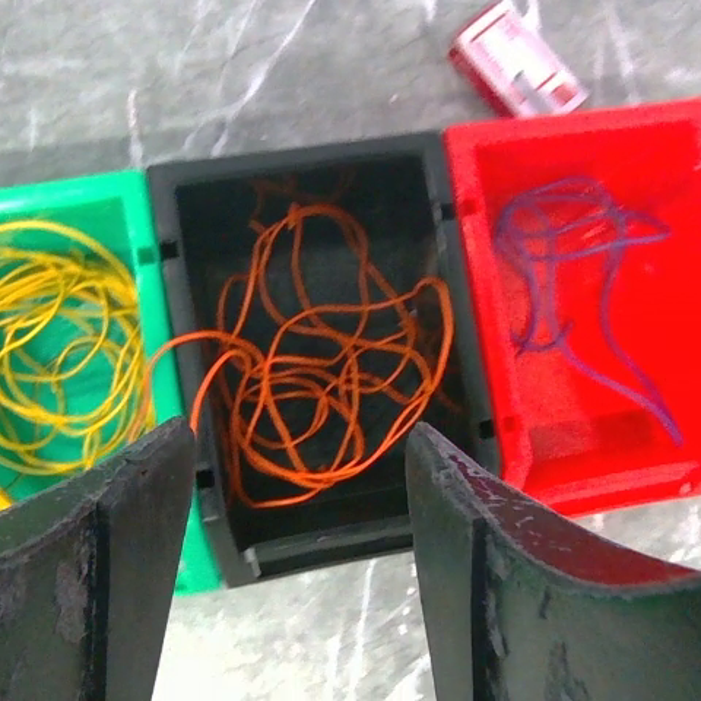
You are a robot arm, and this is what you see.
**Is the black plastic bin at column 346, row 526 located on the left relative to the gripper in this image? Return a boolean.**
False

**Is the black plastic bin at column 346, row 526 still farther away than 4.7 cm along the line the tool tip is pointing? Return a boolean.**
False

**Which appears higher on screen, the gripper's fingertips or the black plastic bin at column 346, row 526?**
The gripper's fingertips

